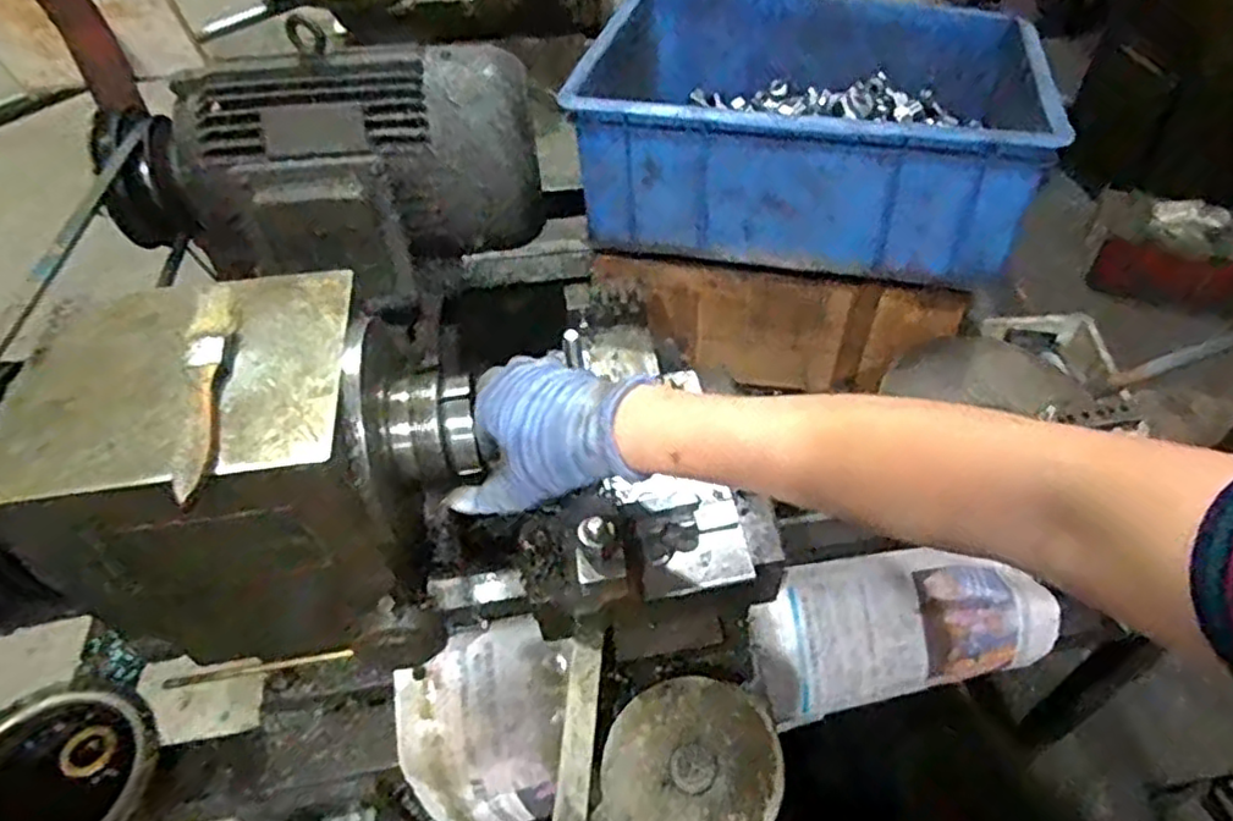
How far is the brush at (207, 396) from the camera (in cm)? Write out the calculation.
Opposite edges: (217, 284), (190, 505)
Physical size across the line of sight ≈ 12.0 cm
Size in pixels = √((217 − 190)² + (505 − 284)²) = 223 px
Focal length ≈ 760 px
Depth = focal length × physical size / size in pixels = 760 × 12.0 / 223 = 40.9 cm
